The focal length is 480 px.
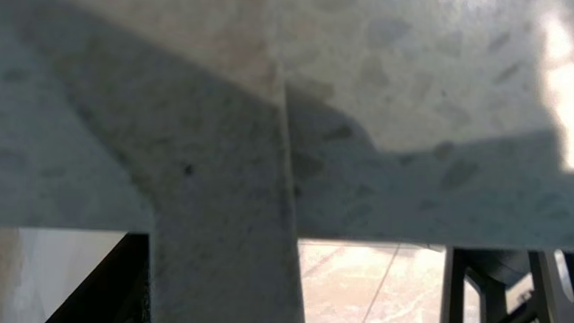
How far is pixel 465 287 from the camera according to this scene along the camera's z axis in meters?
0.622

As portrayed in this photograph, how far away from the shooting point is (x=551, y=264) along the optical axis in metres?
0.389

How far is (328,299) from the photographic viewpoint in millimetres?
1532

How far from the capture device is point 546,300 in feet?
1.221

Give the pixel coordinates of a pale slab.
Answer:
(226,321)

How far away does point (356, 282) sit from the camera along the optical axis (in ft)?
4.822

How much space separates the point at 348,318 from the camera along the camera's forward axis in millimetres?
1606
